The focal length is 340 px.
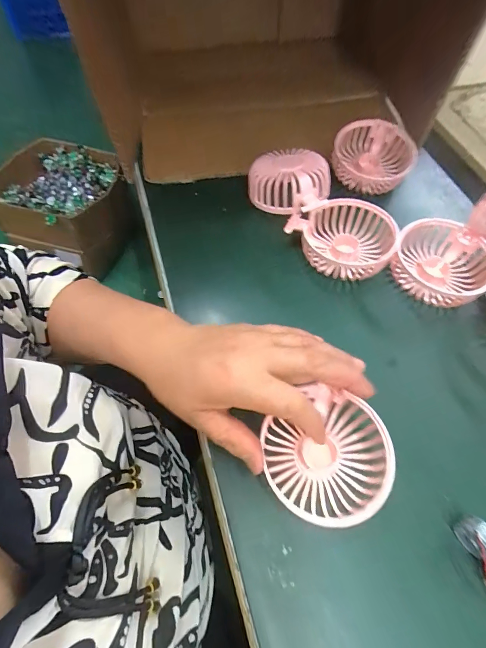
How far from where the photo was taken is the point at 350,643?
8.25 inches

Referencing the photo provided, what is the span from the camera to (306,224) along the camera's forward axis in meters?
0.363

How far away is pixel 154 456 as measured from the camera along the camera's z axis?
0.347 metres

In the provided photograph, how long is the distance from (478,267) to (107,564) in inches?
16.00

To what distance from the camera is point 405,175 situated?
1.286ft

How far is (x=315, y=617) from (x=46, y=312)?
12.14 inches

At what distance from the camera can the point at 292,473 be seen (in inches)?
10.01

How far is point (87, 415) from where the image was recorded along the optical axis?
26.7cm

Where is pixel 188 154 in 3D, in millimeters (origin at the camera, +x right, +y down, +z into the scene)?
(-120, -371, 744)

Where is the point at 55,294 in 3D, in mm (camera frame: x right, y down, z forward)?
(-172, -27, 313)

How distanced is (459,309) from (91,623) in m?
0.379

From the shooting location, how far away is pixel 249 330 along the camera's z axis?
9.47 inches

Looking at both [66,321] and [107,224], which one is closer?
[66,321]

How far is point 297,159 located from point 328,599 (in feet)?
1.265

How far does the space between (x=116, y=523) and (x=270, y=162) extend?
37.0 cm

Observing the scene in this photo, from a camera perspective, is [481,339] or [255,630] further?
[481,339]

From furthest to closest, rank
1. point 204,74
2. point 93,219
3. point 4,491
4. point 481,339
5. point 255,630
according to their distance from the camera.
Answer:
point 93,219 > point 204,74 > point 481,339 > point 255,630 > point 4,491

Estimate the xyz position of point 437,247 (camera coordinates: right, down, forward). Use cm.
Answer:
(20.3, -7.9, 35.6)

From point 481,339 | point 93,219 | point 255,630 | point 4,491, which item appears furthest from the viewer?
point 93,219

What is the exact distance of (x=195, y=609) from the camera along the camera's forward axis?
30.0cm

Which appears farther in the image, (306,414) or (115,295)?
(115,295)

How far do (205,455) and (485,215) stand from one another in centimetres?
33.0

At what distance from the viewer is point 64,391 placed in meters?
0.254
